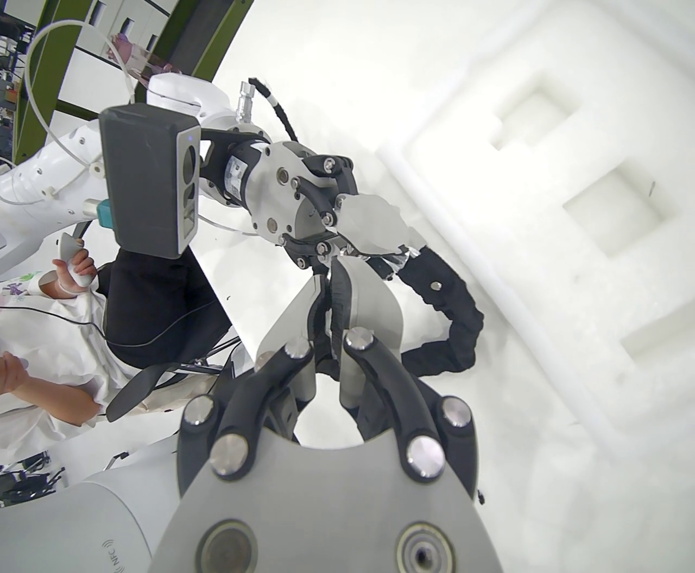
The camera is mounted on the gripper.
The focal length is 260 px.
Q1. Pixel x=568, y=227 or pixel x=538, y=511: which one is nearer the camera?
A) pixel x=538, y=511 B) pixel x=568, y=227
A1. B)

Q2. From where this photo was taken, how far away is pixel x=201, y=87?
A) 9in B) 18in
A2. A)

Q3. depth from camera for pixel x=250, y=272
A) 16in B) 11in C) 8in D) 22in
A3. A)

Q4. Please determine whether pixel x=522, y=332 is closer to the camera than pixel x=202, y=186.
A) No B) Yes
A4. B)

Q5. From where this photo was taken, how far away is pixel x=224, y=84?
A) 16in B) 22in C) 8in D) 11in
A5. A)

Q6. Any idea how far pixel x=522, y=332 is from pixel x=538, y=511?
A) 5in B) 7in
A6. B)

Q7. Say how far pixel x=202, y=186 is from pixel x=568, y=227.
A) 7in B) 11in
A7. B)

